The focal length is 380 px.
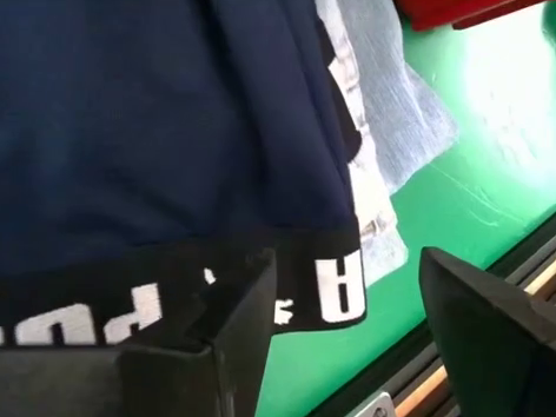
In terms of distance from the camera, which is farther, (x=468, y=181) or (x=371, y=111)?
(x=468, y=181)

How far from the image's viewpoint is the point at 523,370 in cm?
5.9

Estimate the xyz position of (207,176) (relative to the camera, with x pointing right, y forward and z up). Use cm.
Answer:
(-2.5, 14.2, 1.2)

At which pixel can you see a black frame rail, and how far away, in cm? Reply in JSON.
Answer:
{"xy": [544, 250], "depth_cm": 26.3}

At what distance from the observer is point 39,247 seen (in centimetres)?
13.0

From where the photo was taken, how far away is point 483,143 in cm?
24.2

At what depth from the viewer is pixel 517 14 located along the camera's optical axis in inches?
9.79

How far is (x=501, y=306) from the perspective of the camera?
0.223 ft

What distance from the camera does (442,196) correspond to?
0.750 feet

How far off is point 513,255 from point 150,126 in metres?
0.253

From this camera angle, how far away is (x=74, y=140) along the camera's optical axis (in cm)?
13.2

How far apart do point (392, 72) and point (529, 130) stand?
0.571ft

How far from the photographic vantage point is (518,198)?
265 millimetres

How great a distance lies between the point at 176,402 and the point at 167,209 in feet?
0.330

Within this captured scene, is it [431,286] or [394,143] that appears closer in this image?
[431,286]

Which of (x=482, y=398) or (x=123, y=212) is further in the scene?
(x=123, y=212)

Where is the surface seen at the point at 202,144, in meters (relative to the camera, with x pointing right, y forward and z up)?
(-0.027, 0.141, 0.023)

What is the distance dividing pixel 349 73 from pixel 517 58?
185 mm
